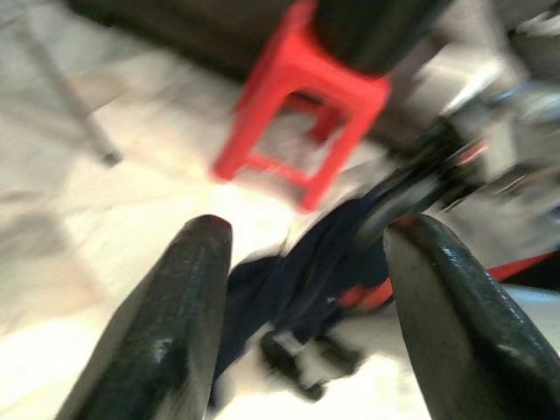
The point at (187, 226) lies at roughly 8.7 cm from the camera.
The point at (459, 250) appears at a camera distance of 7.5 cm.
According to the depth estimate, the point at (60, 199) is 81.1 cm from the camera.
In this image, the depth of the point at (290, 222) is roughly 102.4 cm.
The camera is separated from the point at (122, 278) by 78.1 cm.
